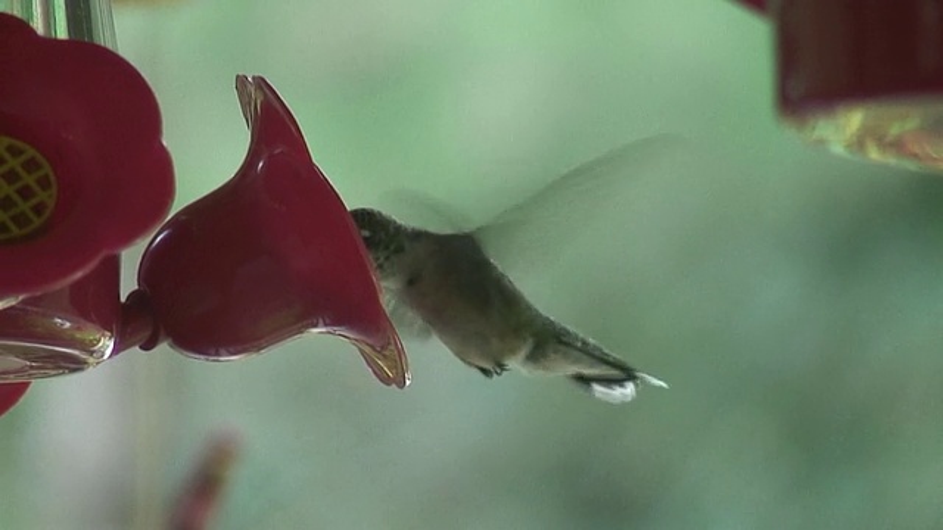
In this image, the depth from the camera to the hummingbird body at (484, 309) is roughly 42.2 cm.
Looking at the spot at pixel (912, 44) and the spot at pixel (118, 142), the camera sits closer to the spot at pixel (912, 44).
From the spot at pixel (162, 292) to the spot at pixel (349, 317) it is 3.0 cm.
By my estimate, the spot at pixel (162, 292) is 29.8 cm from the camera.
